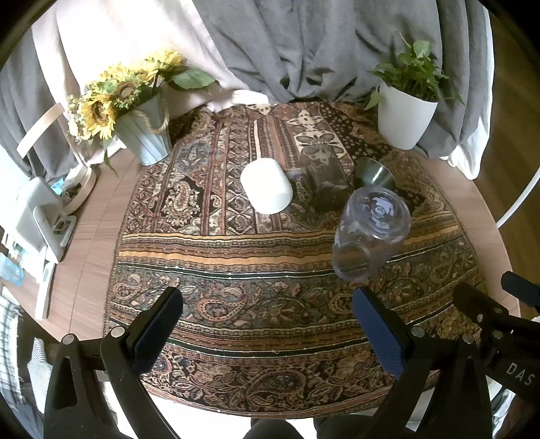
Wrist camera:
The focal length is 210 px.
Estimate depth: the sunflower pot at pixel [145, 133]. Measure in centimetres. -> Approx. 36.3 cm
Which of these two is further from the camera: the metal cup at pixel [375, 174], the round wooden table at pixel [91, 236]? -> The round wooden table
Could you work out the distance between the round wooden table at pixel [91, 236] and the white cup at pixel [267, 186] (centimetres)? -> Approx. 40.9 cm
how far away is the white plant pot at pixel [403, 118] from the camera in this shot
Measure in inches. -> Approx. 12.7 in
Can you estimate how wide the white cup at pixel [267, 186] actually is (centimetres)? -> Approx. 6.2 cm
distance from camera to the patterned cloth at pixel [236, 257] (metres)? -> Approx. 0.288 m
